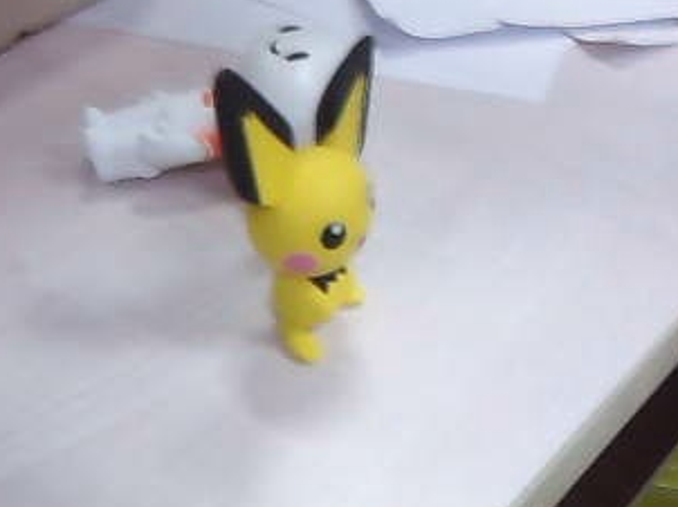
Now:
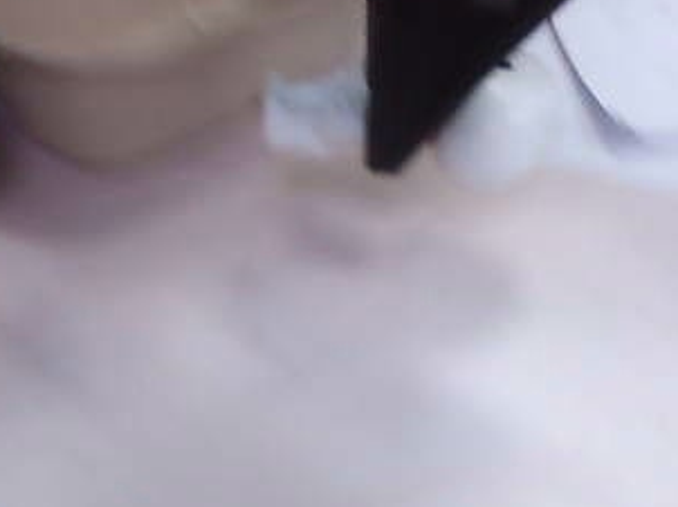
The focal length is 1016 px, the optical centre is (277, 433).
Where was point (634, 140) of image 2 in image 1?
[411, 39]
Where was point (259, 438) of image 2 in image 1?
[32, 381]
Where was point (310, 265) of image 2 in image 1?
[84, 195]
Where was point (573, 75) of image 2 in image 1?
out of view
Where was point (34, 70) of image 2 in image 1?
out of view
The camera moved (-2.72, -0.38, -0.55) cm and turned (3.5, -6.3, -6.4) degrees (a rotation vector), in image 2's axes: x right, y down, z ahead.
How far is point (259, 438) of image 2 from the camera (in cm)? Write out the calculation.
Match in image 1: (32, 381)
Lens distortion: small
With the camera's turn undone = (32, 381) rotated by (-3.5, 6.3, 6.4) degrees = (151, 423)
Shift in x = 151 - 259 = -108 px
Pixels from centre = 151 - 277 = -126 px
Depth = (focal length * move right - pixels from centre * move ahead) / shift = (1016 * (-2.72) - (-126) * (-0.55)) / (-108) = (-2763.52 - 69.3) / (-108) = -2832.82 / (-108) = 26.2 cm
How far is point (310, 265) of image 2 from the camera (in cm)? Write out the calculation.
Match in image 1: (84, 195)
Lens distortion: small
With the camera's turn undone = (84, 195) rotated by (-3.5, 6.3, 6.4) degrees = (223, 249)
Shift in x = 223 - 310 = -87 px
Pixels from centre = 223 - 277 = -54 px
Depth = (focal length * move right - pixels from centre * move ahead) / shift = (1016 * (-2.72) - (-54) * (-0.55)) / (-87) = (-2763.52 - 29.7) / (-87) = -2793.22 / (-87) = 32.1 cm
